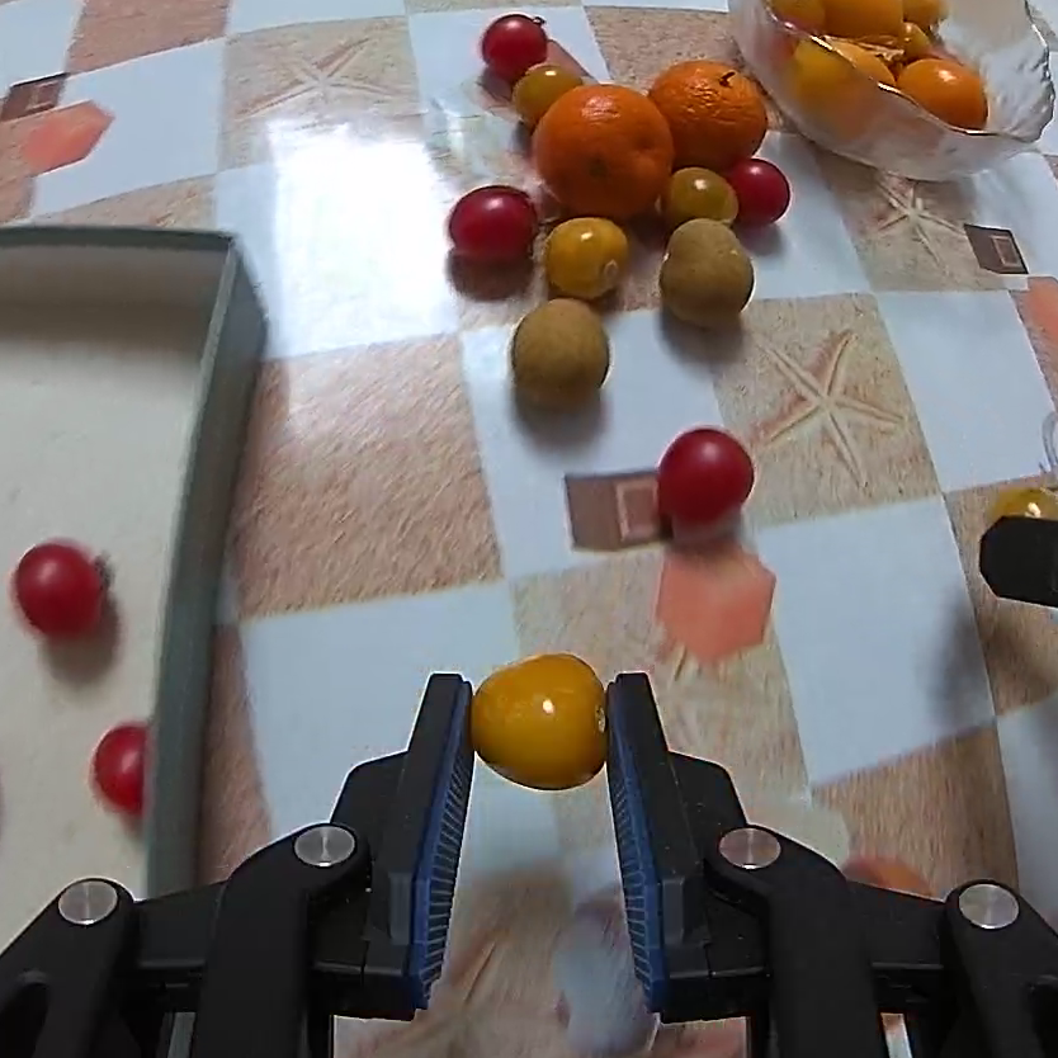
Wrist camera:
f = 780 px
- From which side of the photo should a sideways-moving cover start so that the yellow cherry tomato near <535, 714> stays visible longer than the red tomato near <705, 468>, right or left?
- Right.
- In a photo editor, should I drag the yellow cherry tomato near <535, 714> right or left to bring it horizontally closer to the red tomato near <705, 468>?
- Right.
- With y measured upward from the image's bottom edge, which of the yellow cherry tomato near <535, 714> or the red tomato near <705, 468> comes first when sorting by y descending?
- The red tomato.
